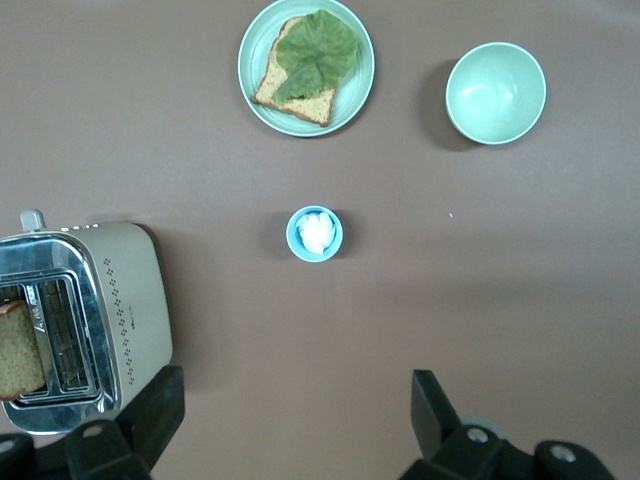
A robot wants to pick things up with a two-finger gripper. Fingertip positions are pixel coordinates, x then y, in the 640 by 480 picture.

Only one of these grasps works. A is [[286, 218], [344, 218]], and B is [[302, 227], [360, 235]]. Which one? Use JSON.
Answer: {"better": "A", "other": "finger_hits_object"}

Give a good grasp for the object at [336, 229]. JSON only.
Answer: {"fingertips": [[287, 220], [345, 225]]}

